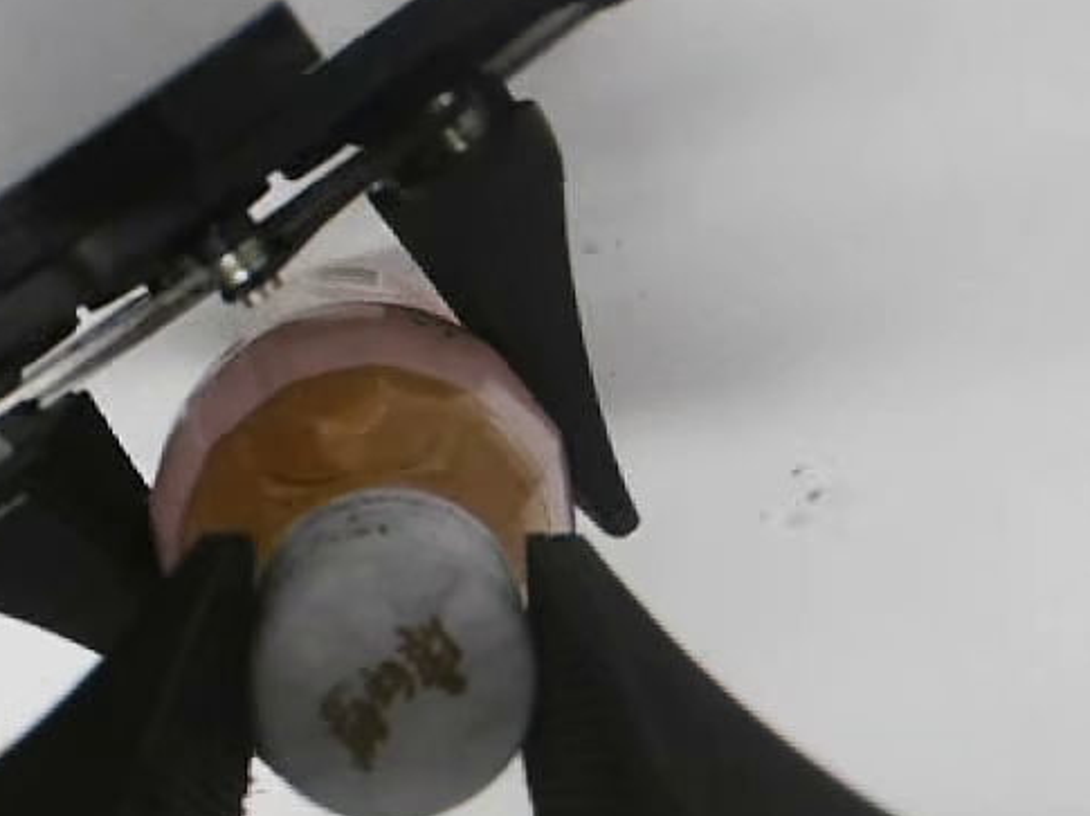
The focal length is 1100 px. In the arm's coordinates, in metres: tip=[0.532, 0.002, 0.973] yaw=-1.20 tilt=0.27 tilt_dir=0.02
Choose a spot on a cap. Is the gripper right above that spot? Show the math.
Cap: pixel (394, 662)
Spot straight below the gripper: (395, 623)
Offset right in the image ≈ -0.002 m
Offset up in the image ≈ 0.003 m
Image right, in the arm's axes = (cos(yaw), sin(yaw)) = (cos(-1.20), sin(-1.20)) = (0.362, -0.932)
Image up, in the arm's axes = (-sin(yaw), cos(yaw)) = (0.932, 0.362)
Move = offset right * image right + offset up * image up = -0.002 * (0.362, -0.932) + 0.003 * (0.932, 0.362) = (0.002, 0.003) m
New position = tip + move = (0.532, 0.002) + (0.002, 0.003) = (0.534, 0.005) m
Distance to move = sqrt(0.002^2 + 0.003^2) = 0.004 m
Lined up (within 0.02 m)? 0.004 < 0.02, so yes
